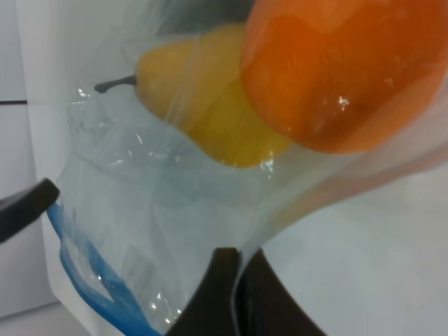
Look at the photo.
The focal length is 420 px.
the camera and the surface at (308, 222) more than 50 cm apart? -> no
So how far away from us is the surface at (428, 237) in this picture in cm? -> about 17.5 cm
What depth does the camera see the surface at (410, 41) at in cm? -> about 12.8 cm
